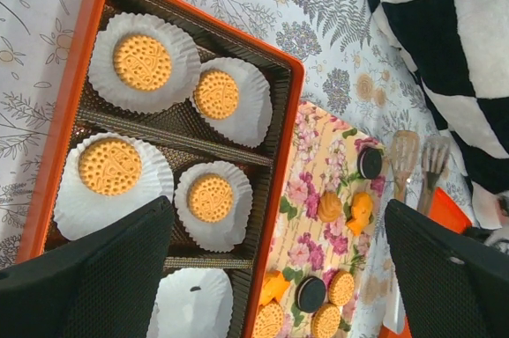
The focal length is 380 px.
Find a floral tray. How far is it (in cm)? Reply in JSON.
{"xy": [315, 247], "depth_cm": 49.6}
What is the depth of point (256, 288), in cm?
37.5
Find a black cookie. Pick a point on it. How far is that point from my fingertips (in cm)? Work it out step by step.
Where the fingertips would meet: at (279, 203), depth ≈ 14.9 cm
Black cookie: at (310, 291), depth ≈ 47.9 cm
Ahead = object depth - fingertip depth = 47.9 - 14.9 = 33.0 cm
Right of the fingertips ≈ 3.4 cm
Down from the fingertips ≈ 15.4 cm
Straight-line distance = sqrt(ahead^2 + right^2 + down^2) = sqrt(33.0^2 + 3.4^2 + 15.4^2) = 36.6 cm
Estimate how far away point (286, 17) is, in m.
0.446
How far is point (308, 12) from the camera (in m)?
0.470
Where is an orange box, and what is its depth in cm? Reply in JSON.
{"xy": [183, 149], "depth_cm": 34.8}
